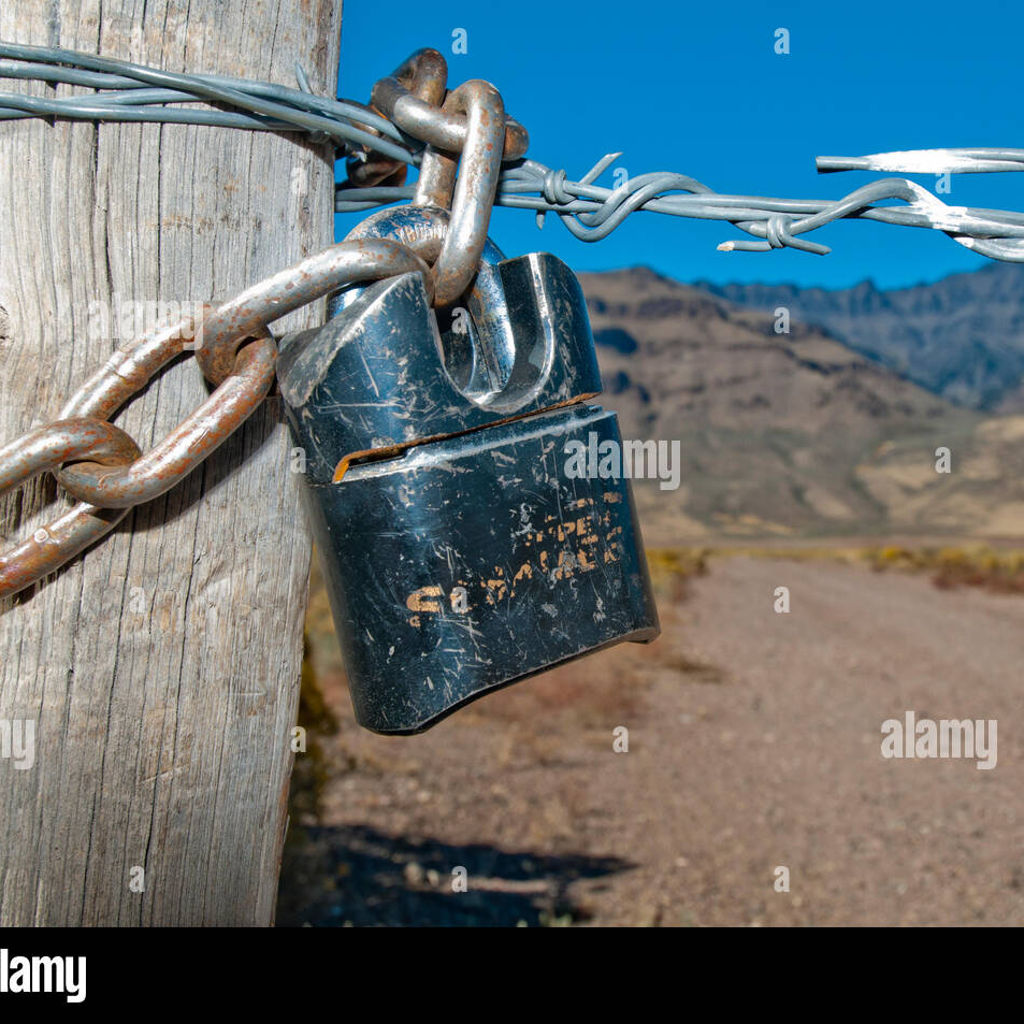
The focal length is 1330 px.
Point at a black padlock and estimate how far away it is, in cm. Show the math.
Position in the image: (463, 485)
Edge pixels: (426, 221), (484, 690)
Apparent size = sqrt((484 - 426)^2 + (690 - 221)^2) = 473 px
Physical size: about 10.0 cm
Distance from the camera = focal length * physical size / apparent size = 1330 * 10.0 / 473 = 28.1 cm
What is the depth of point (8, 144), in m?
0.28
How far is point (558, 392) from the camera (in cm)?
28.8
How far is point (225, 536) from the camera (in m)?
0.29
